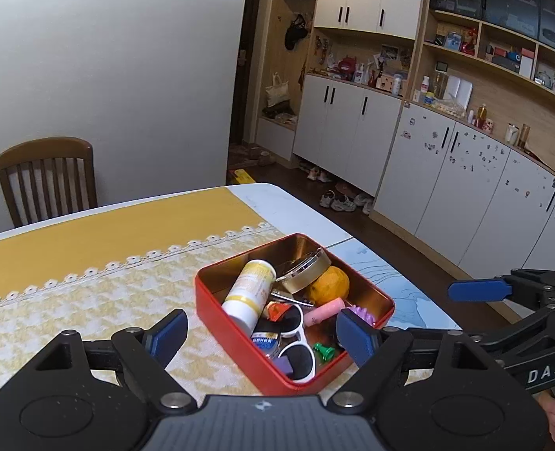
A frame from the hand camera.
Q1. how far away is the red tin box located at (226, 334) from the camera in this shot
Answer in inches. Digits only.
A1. 11.2

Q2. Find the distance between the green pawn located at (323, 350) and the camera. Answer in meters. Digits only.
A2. 0.312

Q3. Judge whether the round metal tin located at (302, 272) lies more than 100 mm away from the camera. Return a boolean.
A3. true

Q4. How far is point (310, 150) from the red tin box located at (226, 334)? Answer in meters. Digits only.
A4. 2.432

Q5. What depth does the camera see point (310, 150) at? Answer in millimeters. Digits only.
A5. 2561

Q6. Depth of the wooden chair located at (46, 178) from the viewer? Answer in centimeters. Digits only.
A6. 85.1

